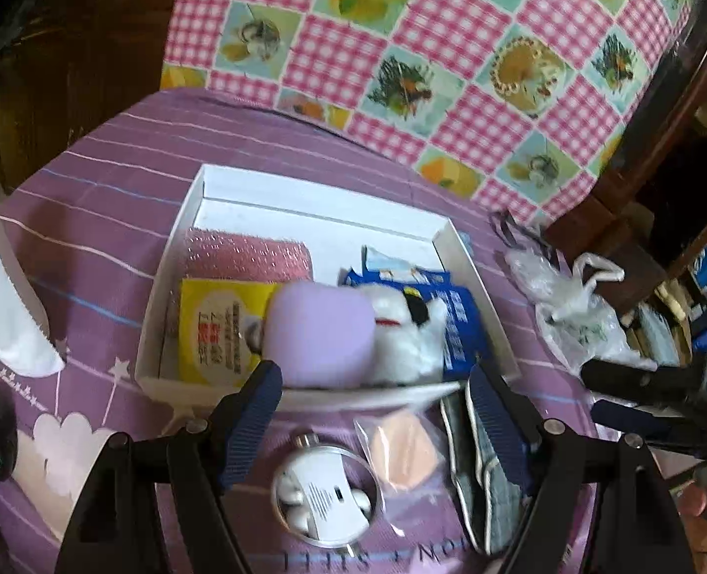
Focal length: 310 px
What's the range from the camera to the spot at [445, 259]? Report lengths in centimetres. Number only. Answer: 32.6
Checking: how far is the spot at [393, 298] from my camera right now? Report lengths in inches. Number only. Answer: 8.4
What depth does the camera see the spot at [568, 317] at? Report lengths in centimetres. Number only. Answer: 31.3
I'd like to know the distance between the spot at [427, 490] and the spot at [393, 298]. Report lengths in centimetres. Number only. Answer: 14.0
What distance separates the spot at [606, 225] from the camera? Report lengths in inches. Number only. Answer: 18.5
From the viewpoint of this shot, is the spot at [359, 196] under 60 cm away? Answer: yes
